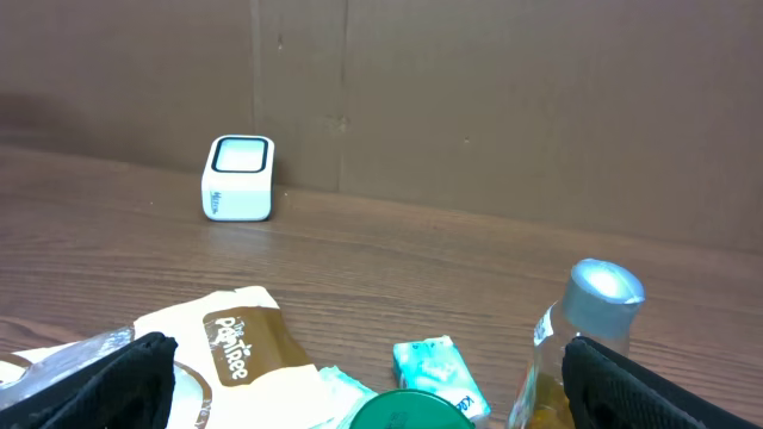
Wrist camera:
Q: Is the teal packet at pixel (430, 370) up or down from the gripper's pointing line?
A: down
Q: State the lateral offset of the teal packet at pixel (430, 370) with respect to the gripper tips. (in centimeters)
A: 3.9 to the right
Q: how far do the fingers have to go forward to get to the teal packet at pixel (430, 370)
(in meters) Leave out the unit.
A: 0.144
